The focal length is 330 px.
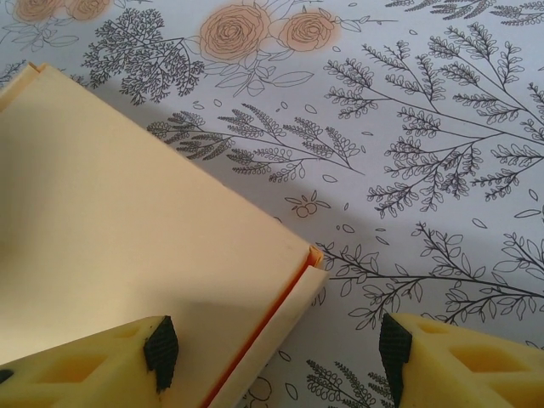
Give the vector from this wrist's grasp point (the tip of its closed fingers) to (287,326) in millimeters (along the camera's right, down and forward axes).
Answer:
(3, 0, 2)

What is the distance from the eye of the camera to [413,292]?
12.5 cm

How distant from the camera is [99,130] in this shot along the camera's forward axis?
12.4 cm

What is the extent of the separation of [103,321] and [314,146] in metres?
0.107

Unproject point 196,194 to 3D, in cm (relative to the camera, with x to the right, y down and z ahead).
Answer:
(-2.6, -0.3, 11.0)

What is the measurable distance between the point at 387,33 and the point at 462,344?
0.150 m

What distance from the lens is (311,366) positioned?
123 mm

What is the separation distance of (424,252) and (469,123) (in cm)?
6.1

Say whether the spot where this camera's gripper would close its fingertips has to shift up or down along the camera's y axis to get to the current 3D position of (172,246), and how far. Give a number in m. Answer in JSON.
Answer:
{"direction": "up", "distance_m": 0.022}

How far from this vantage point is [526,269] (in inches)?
4.74

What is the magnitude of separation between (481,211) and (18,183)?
178mm

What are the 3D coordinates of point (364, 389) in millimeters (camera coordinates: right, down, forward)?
(32, 66, 117)

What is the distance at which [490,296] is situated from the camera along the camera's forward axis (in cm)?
12.0

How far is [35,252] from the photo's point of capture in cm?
11.4

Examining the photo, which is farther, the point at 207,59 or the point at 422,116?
the point at 207,59

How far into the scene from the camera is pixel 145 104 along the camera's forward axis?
17.7 cm

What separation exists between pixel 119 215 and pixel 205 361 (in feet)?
0.183

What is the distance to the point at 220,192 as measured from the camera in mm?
108

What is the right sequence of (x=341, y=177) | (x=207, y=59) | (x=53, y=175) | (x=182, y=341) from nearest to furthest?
(x=182, y=341) → (x=53, y=175) → (x=341, y=177) → (x=207, y=59)

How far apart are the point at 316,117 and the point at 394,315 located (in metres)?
0.099

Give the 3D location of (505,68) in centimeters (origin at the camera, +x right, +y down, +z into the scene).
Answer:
(10.4, -6.1, 14.7)

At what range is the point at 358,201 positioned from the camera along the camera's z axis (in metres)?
0.139

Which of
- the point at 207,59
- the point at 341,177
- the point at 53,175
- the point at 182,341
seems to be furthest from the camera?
the point at 207,59

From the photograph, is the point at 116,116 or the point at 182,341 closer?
the point at 182,341

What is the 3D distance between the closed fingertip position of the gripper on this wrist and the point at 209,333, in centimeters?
2.0

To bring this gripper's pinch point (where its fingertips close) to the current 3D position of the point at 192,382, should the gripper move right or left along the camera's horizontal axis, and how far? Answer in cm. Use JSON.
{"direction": "left", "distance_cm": 2.4}
